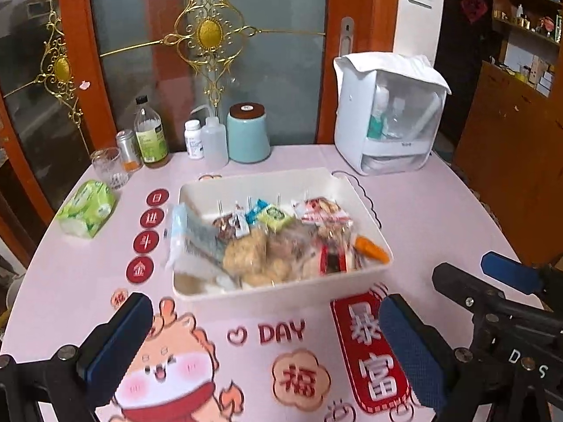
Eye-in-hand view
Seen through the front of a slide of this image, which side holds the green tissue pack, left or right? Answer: left
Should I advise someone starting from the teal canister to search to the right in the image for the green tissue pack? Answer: no
